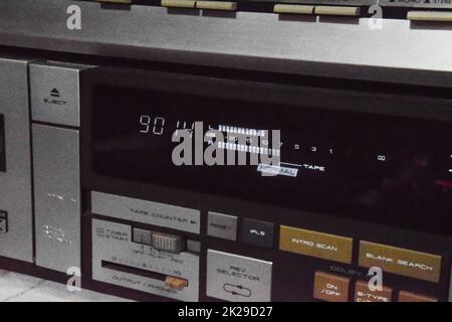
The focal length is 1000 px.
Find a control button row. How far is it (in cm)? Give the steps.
Position in the image: (366, 254)
Edges: (279, 235), (440, 270)
Apparent size = √((440 − 279)² + (270 − 235)²) = 165 px
Real size ≈ 6.7 cm
Distance = focal length × real size ÷ apparent size = 1000 × 6.7 ÷ 165 = 40.6 cm
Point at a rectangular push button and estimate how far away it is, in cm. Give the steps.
Position in the image: (400, 261)
Edges: (360, 252), (440, 270)
Apparent size = √((440 − 360)² + (270 − 252)²) = 82 px
Real size ≈ 3.3 cm
Distance = focal length × real size ÷ apparent size = 1000 × 3.3 ÷ 82 = 40.2 cm
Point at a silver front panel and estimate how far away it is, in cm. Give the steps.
Position in the image: (56, 197)
Edges: (54, 127), (59, 271)
Apparent size = √((59 − 54)² + (271 − 127)²) = 144 px
Real size ≈ 6.7 cm
Distance = focal length × real size ÷ apparent size = 1000 × 6.7 ÷ 144 = 46.5 cm
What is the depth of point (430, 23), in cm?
38.6
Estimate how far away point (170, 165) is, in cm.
43.9
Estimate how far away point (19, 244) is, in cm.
48.1
